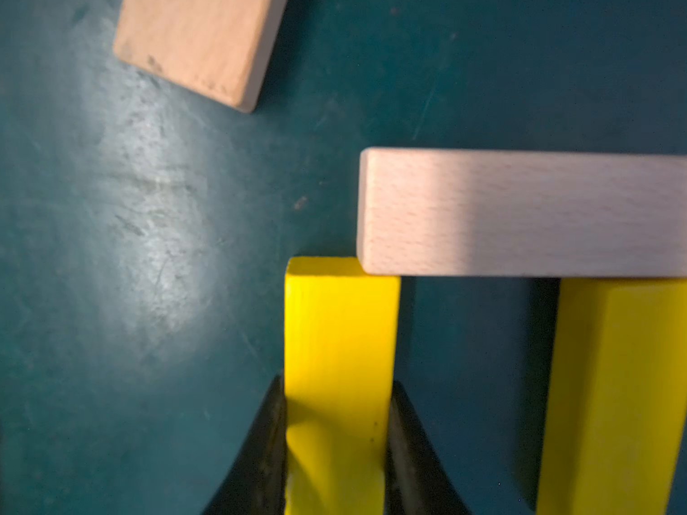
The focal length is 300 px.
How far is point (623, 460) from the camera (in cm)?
8.8
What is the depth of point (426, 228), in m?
0.074
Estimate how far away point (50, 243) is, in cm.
8.8
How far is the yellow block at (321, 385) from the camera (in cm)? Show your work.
Actual size ~ 2.7 cm
Edges: (284, 385), (391, 387)
Size in the image = sqrt((391 - 284)**2 + (387 - 385)**2) = 107 px
Distance from the camera = focal length * actual size / size in the image = 300 * 2.7 / 107 = 7.6 cm
